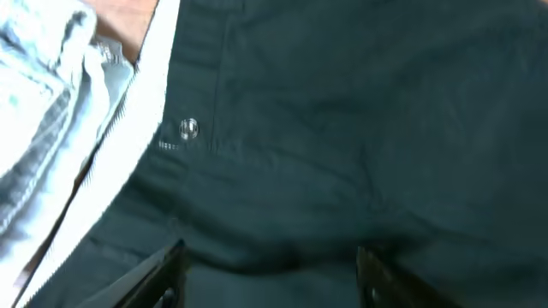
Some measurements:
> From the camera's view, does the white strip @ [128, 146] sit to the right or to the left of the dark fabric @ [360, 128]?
left
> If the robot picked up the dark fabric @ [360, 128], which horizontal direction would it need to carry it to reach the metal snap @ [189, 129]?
left
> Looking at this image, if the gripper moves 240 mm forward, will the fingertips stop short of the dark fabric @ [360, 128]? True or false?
false
